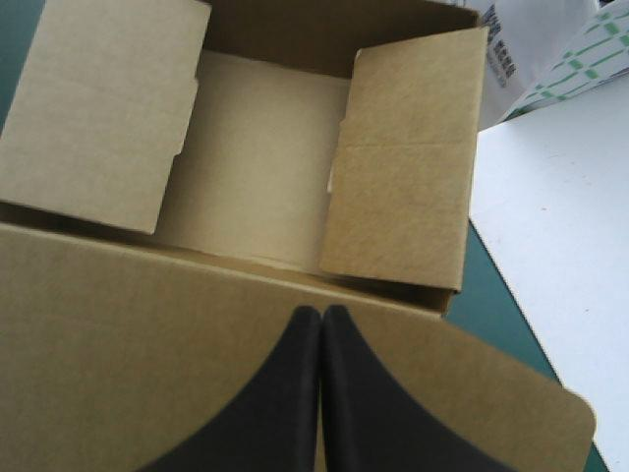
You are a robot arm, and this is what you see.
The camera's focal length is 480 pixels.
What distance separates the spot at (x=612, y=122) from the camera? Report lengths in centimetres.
around 49.3 cm
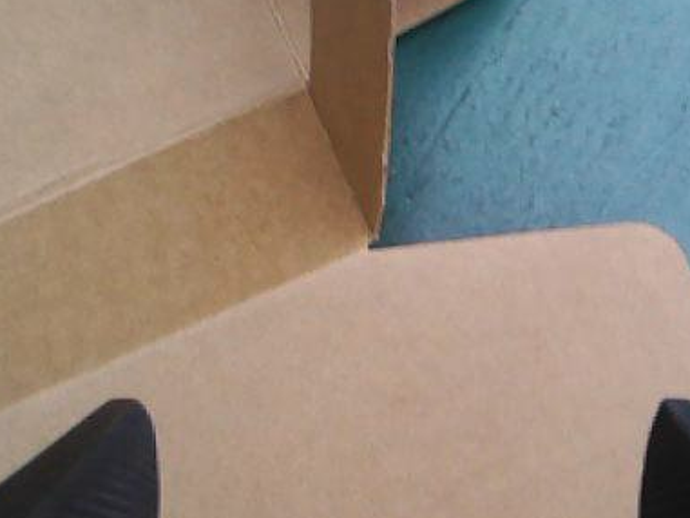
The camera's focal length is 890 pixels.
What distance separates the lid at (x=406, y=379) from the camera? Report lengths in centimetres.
around 35.3 cm
